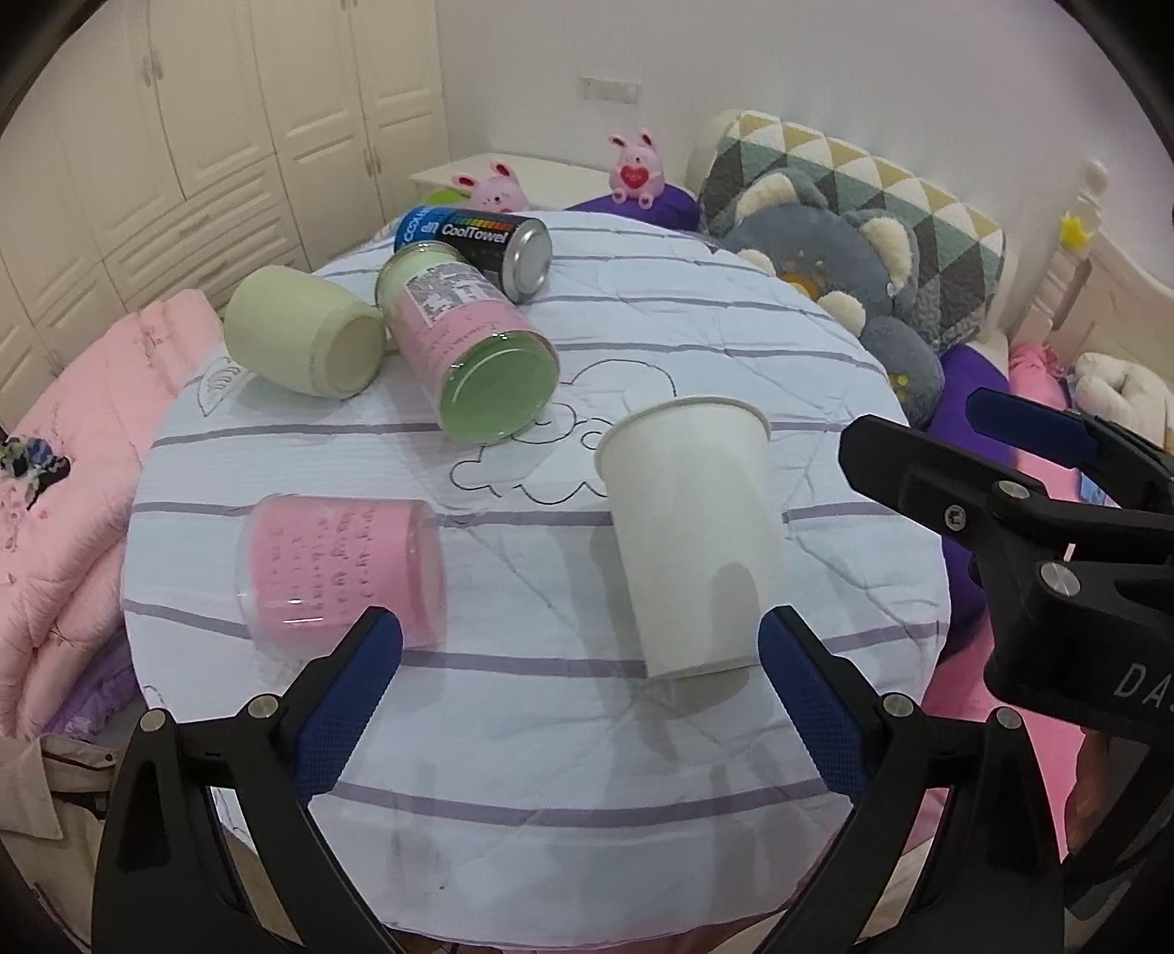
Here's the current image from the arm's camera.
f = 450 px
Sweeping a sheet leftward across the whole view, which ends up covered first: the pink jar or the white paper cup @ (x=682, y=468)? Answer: the white paper cup
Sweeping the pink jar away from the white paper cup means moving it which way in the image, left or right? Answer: left
